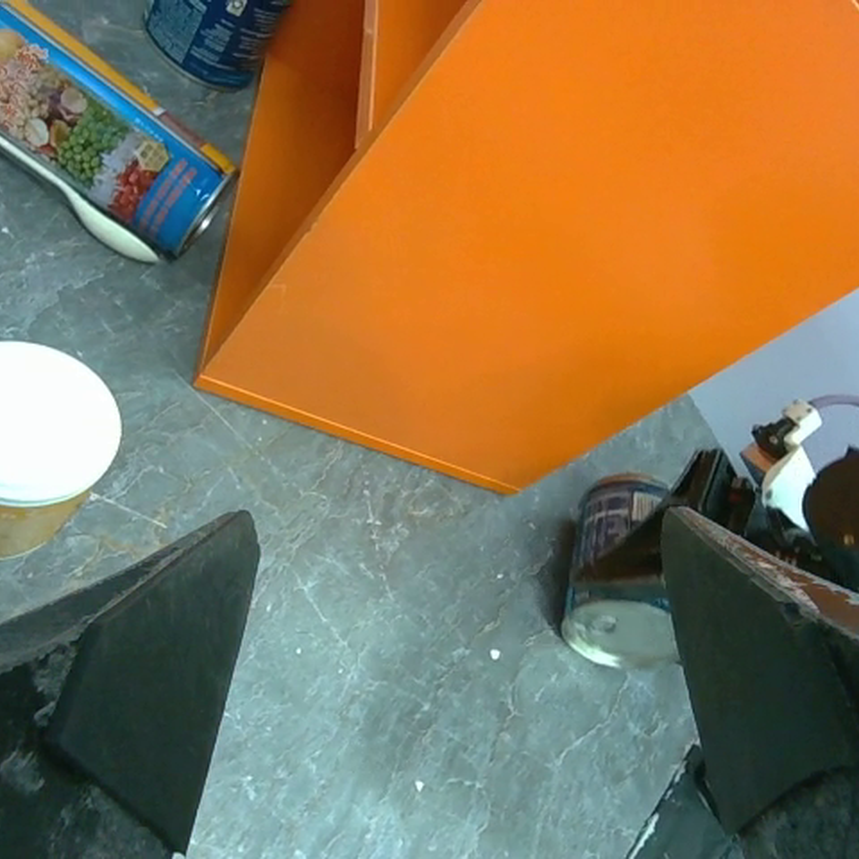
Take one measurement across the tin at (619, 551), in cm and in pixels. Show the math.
Physical size ≈ 13.7 cm
Endpoints: (619, 475), (619, 666)
Size in pixels = 666 - 475 = 191 px
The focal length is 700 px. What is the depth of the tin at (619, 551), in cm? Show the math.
Depth = focal length × physical size / size in pixels = 700 × 13.7 / 191 = 50.2 cm
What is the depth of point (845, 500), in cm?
33.6
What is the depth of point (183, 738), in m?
0.110
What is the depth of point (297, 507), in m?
0.401
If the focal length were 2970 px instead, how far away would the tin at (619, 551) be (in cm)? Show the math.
Depth = focal length × physical size / size in pixels = 2970 × 13.7 / 191 = 213.0 cm
